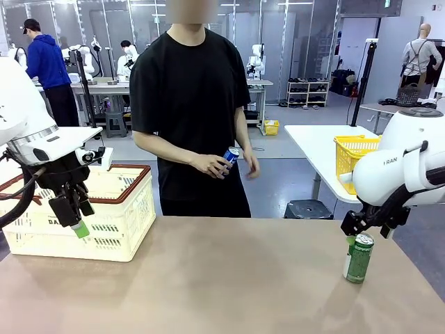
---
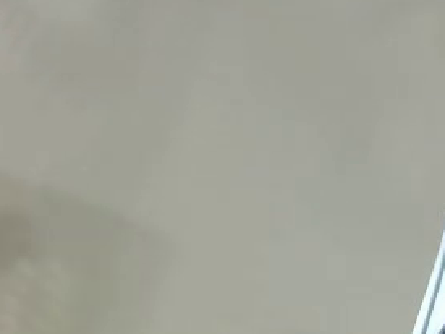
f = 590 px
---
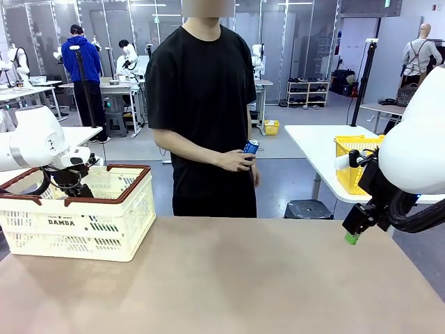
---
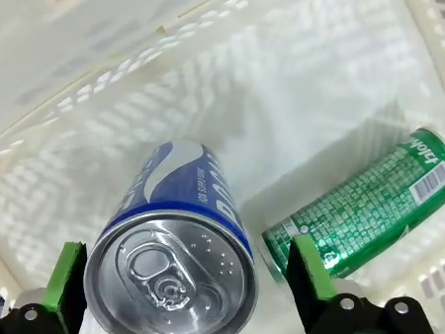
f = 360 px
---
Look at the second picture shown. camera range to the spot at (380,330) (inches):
15.2
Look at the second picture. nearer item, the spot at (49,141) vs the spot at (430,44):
spot at (49,141)
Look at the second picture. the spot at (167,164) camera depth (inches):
14.0
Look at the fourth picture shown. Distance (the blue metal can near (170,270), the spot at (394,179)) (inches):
6.0
